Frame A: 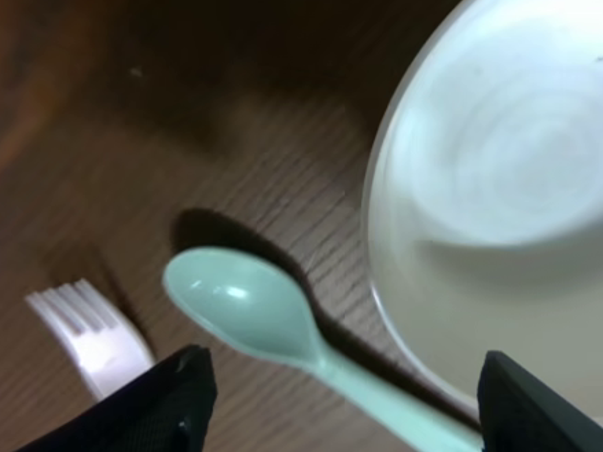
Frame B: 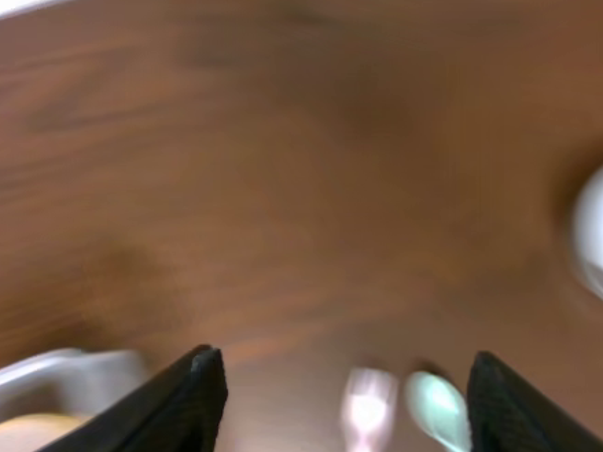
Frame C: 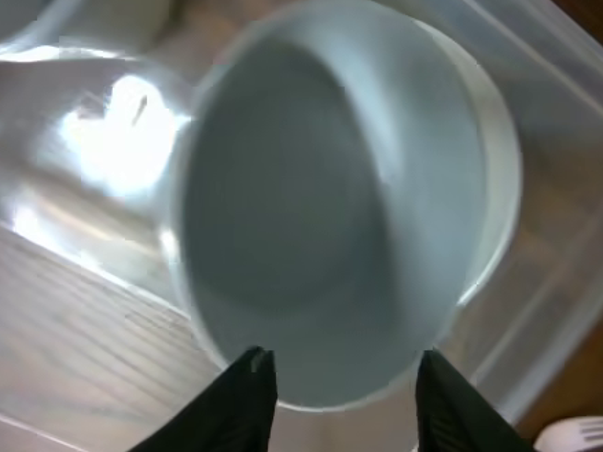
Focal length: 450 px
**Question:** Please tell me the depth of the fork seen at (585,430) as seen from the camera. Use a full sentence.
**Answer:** The fork seen at (585,430) lies at roughly 255 mm from the camera.

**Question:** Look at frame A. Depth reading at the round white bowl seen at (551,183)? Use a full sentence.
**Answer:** The round white bowl seen at (551,183) sits 132 mm from the camera.

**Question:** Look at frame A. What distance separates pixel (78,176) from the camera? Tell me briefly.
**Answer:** The range from the camera to pixel (78,176) is 144 mm.

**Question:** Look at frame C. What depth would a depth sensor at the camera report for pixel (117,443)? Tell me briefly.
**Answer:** Pixel (117,443) sits 251 mm from the camera.

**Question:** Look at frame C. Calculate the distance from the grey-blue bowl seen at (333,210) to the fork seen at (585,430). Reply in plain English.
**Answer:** Straight-line distance, the grey-blue bowl seen at (333,210) to the fork seen at (585,430): 213 mm.

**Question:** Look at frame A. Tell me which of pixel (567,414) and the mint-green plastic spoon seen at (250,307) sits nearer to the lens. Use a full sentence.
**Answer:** Weighing pixel (567,414) against the mint-green plastic spoon seen at (250,307) for camera distance, the nearer is pixel (567,414).

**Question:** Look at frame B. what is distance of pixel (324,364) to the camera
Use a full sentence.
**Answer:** From where the picture was taken, pixel (324,364) is about 346 mm away.

